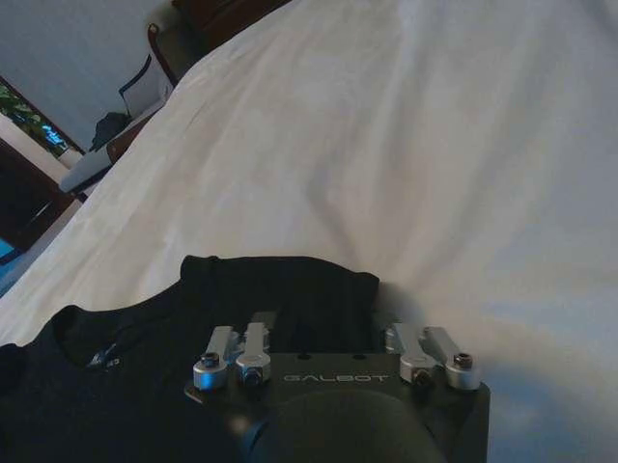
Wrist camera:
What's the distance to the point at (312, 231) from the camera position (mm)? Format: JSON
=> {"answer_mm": 268}
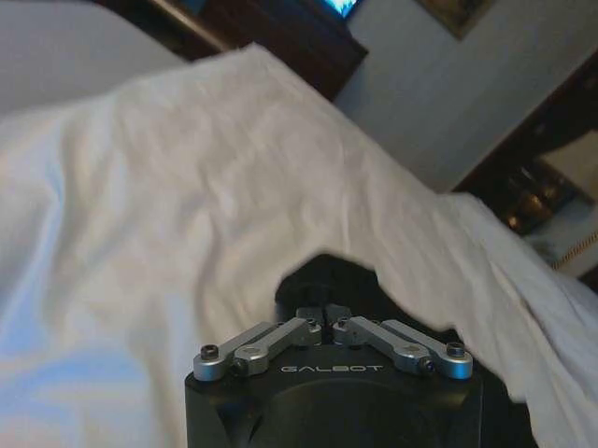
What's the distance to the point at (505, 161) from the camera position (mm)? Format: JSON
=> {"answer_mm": 3362}
